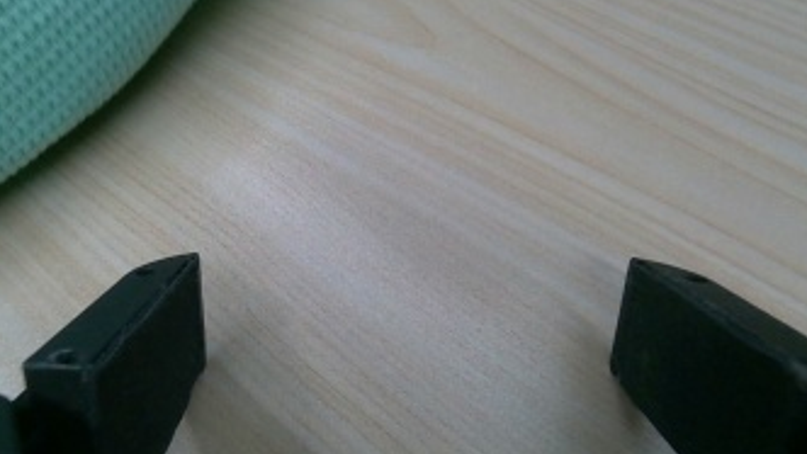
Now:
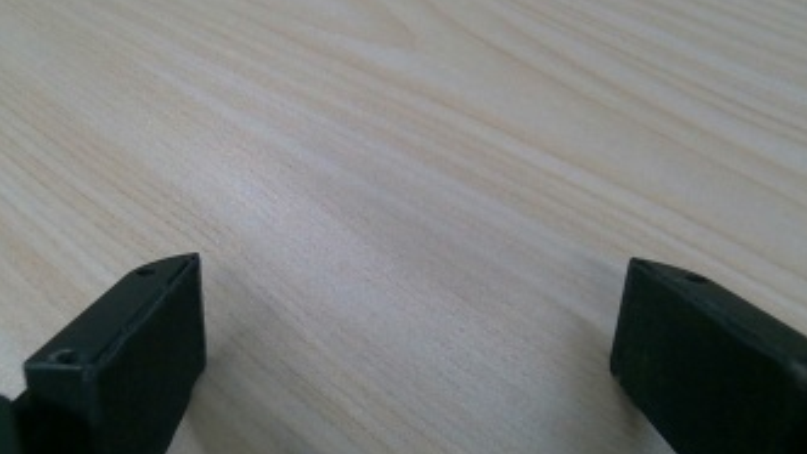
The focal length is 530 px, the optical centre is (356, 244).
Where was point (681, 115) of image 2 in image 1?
[703, 120]
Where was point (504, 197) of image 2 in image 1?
[523, 199]
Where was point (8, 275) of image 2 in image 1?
[30, 266]
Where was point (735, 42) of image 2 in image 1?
[759, 48]
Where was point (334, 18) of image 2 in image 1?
[355, 17]
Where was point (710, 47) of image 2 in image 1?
[734, 52]
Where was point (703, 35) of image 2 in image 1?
[727, 40]
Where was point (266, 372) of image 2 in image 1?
[283, 368]
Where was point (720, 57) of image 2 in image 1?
[744, 62]
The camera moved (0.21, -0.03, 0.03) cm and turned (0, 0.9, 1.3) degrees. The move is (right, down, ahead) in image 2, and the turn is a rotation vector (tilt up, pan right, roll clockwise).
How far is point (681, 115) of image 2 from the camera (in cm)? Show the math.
Match in image 1: (703, 120)
Lens distortion: small
With the camera's turn undone = (703, 120) rotated by (0, -0.9, -1.3) degrees = (688, 114)
Parallax in x = 688 - 681 = 7 px, too small to triangulate
Depth ≈ 13.4 cm
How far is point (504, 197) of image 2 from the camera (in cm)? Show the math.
Match in image 1: (523, 199)
Lens distortion: small
With the camera's turn undone = (523, 199) rotated by (0, -0.9, -1.3) degrees = (513, 196)
Parallax in x = 513 - 504 = 9 px, too small to triangulate
Depth ≈ 12.2 cm
